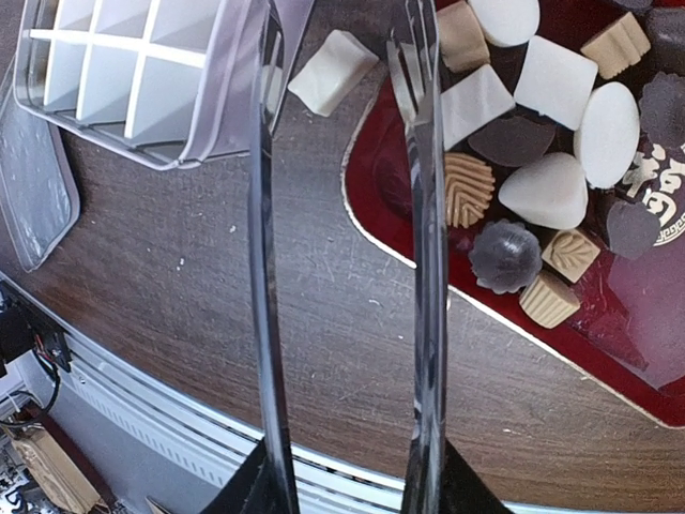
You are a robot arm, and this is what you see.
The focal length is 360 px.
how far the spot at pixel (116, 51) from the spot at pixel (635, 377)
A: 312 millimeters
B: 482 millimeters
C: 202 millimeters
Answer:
A
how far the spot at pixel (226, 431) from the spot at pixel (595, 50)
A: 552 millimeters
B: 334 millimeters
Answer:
B
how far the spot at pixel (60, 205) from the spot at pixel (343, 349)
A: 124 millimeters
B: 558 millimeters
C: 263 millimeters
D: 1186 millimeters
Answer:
C
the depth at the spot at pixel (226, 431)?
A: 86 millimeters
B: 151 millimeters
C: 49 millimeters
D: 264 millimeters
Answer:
D
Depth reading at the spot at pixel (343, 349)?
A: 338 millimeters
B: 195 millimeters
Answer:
B
